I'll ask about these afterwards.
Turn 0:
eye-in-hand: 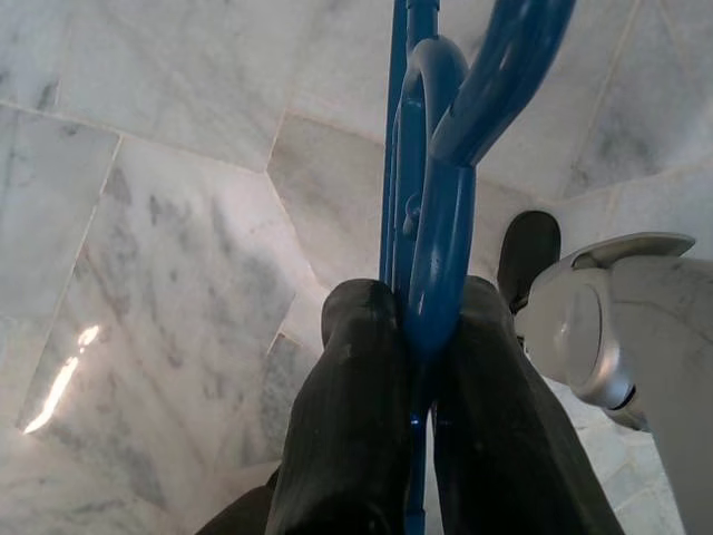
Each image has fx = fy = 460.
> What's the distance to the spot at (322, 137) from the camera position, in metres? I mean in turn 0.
0.624 meters.
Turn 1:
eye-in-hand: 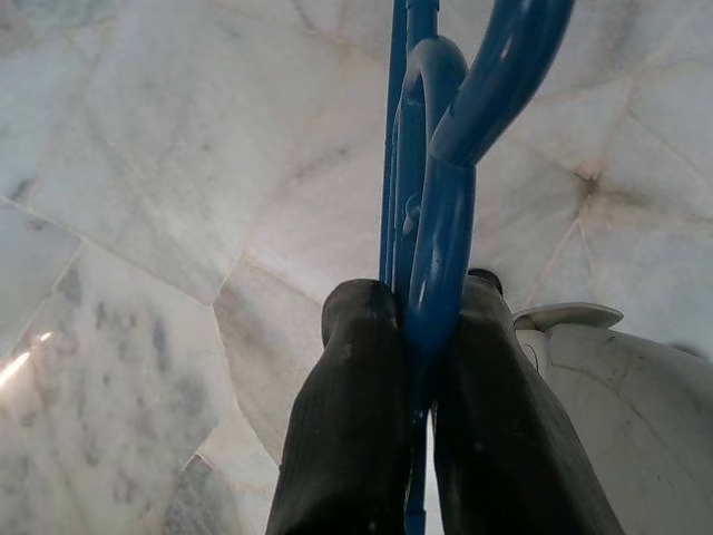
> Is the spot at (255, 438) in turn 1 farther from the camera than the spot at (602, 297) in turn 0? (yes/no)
Yes.
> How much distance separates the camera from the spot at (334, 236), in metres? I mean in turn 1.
0.638 meters.
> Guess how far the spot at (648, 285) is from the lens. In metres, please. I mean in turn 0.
0.217 meters.
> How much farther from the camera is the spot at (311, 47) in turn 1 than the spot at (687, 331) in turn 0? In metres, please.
0.431 meters.
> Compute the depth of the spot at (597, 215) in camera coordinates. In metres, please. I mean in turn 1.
0.583 meters.
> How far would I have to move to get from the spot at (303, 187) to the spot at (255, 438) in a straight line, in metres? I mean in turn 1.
0.372 meters.
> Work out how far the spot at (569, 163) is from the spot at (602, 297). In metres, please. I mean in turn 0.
0.382 meters.
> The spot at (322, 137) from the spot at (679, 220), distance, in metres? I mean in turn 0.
0.482 meters.
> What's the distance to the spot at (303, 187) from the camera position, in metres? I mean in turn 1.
0.635 meters.
